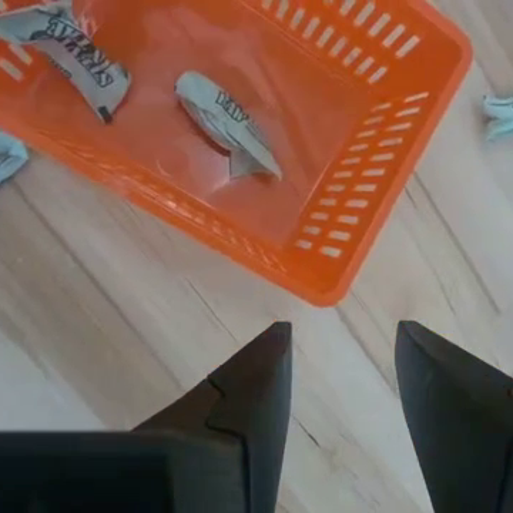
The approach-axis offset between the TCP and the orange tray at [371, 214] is 65 millimeters.
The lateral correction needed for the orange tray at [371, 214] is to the right.
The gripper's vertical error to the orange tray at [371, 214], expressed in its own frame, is 12 millimeters up.
